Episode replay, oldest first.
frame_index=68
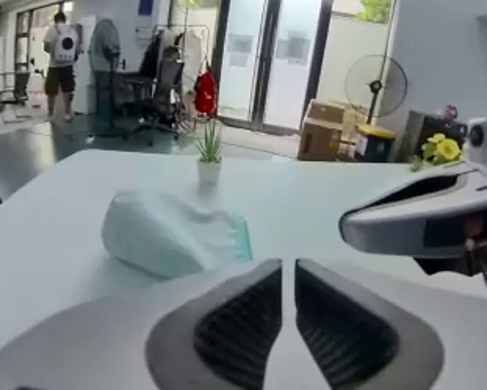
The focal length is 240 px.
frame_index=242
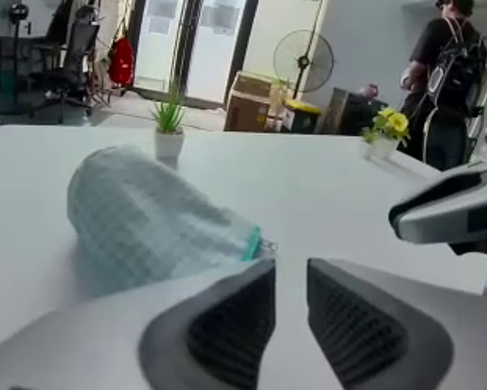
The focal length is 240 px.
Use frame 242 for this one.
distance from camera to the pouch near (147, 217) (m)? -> approximately 0.21 meters
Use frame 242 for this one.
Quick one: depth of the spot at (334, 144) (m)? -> approximately 0.67 meters
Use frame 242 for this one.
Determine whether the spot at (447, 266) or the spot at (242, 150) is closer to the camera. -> the spot at (447, 266)
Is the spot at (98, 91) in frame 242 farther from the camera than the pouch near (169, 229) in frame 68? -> yes
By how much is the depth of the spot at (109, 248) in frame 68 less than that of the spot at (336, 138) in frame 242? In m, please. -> 0.43 meters
